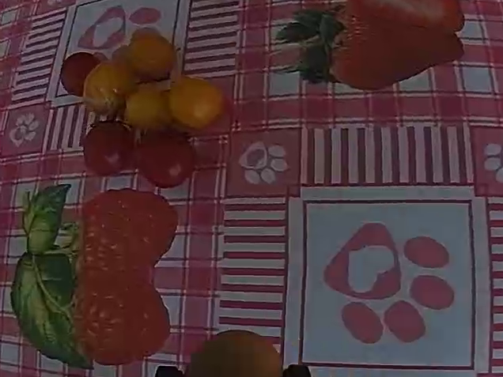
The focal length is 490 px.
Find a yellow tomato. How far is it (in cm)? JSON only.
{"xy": [194, 99], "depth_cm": 18.8}
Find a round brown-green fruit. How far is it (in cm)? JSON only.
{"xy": [234, 371], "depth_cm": 11.0}
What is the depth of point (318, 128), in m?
0.188
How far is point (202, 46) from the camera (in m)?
0.211
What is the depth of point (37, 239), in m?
0.218
